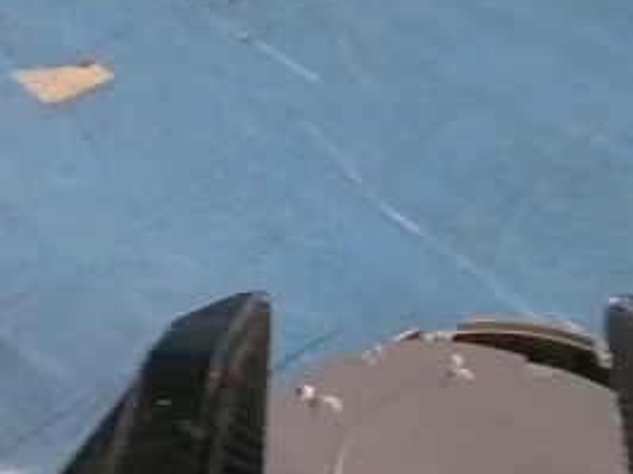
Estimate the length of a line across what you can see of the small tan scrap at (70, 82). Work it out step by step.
Actual size ≈ 3.1 cm
Edges: (25, 87), (113, 79)
Size in pixels = √((113 − 25)² + (87 − 79)²) = 88 px
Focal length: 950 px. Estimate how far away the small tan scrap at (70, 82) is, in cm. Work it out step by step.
Depth = focal length × actual size ÷ size in pixels = 950 × 3.1 ÷ 88 = 33.5 cm
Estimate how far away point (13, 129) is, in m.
0.319
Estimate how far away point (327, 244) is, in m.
0.273
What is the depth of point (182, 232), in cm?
27.9
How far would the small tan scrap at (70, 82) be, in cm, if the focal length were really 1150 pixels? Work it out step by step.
Depth = focal length × actual size ÷ size in pixels = 1150 × 3.1 ÷ 88 = 40.5 cm
